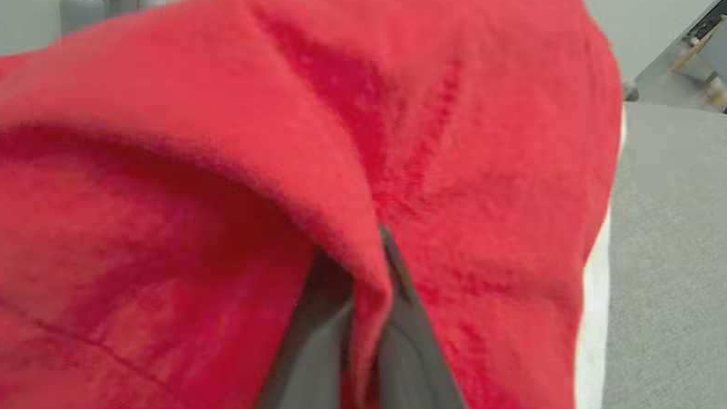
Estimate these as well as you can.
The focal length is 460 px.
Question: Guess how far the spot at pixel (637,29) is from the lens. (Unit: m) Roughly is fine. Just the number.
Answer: 0.78

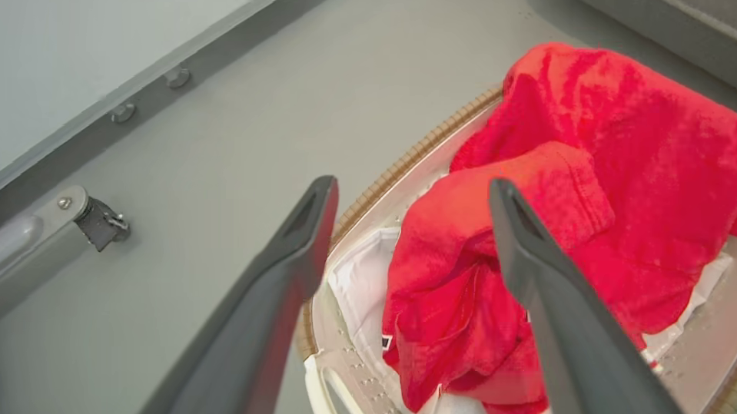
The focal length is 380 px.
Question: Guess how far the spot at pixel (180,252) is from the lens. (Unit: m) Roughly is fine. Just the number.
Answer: 0.50

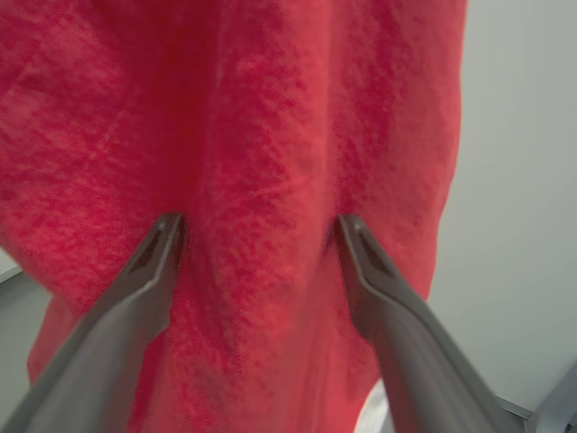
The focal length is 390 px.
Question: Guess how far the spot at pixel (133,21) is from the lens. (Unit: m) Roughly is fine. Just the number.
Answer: 0.10

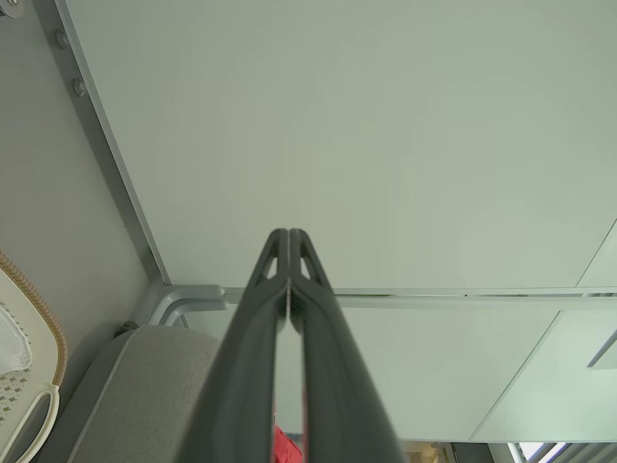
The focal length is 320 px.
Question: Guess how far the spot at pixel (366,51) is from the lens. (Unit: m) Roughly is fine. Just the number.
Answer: 0.56

